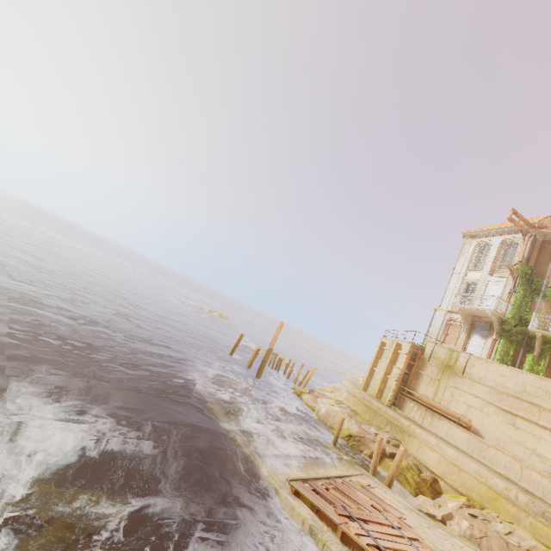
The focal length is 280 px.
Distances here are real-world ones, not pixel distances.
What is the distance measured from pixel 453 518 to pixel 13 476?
1650 centimetres

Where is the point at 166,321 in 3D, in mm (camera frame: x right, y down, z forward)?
(-13404, 5669, 33906)

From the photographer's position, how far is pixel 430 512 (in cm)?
1327

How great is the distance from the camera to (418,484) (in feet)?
47.3

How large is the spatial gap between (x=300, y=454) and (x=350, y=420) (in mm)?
7045

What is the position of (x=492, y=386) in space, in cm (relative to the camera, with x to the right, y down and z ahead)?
(1303, 668, 1652)

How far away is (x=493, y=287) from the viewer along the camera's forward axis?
23375 millimetres

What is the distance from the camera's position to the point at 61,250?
53688mm

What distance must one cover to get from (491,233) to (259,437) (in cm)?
2701

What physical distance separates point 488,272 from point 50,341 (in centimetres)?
3251

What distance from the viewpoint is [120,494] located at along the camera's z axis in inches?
296

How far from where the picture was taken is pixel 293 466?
11500 mm

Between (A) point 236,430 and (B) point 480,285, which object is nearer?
(A) point 236,430

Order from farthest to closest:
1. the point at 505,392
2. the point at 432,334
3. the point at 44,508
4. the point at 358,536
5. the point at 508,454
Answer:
the point at 432,334 > the point at 505,392 > the point at 508,454 > the point at 358,536 > the point at 44,508

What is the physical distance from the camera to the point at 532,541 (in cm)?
1095

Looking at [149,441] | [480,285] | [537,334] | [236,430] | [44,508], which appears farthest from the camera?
[480,285]

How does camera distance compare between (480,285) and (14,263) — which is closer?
(480,285)

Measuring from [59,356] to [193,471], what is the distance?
29.9 feet

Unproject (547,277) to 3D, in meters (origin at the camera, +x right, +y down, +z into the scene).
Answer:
(20.35, 0.16, 20.58)

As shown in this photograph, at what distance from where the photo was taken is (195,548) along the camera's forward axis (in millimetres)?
6977

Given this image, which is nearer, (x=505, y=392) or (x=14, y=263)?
(x=505, y=392)

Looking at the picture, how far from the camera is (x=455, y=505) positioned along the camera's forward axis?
13.3m

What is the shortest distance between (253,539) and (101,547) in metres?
4.30
